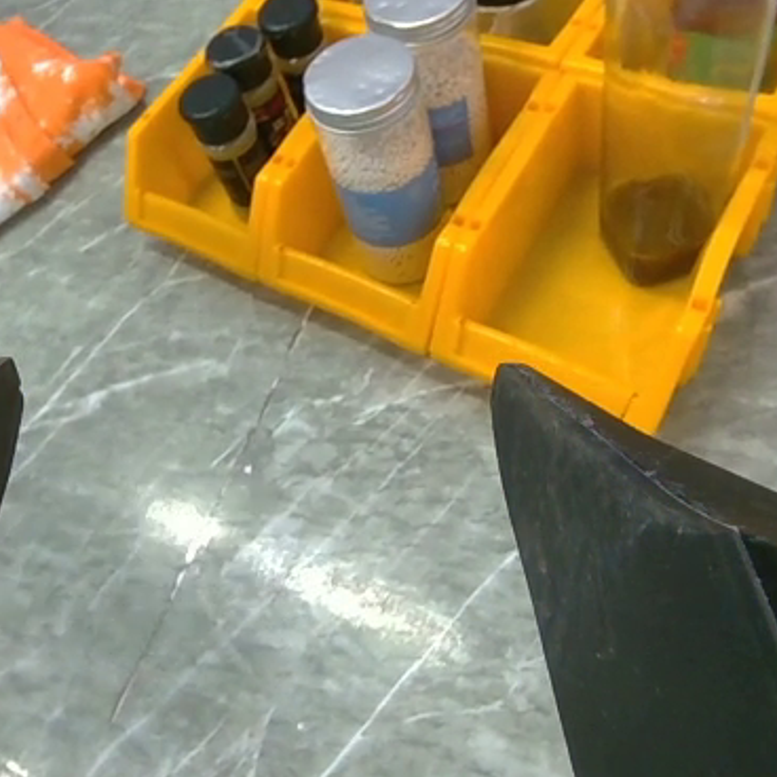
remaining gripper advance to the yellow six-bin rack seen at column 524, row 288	22.9 centimetres
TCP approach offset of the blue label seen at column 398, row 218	24.1 centimetres
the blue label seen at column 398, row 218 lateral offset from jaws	right: 6.9 centimetres
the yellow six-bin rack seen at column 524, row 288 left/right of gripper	right
